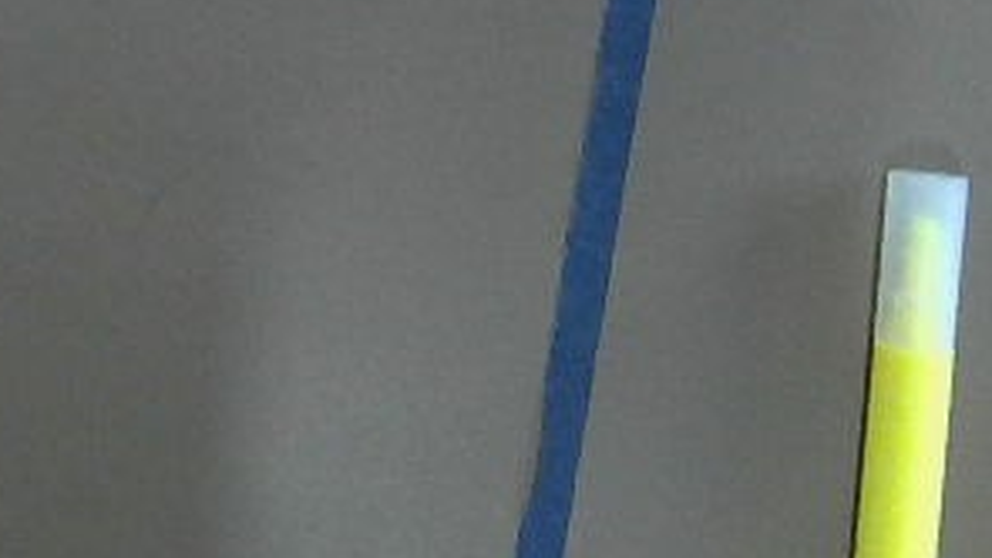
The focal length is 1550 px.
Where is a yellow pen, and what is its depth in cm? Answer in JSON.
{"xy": [899, 502], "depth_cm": 32.0}
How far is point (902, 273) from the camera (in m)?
0.321
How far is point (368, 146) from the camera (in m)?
0.331
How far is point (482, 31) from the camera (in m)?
0.328
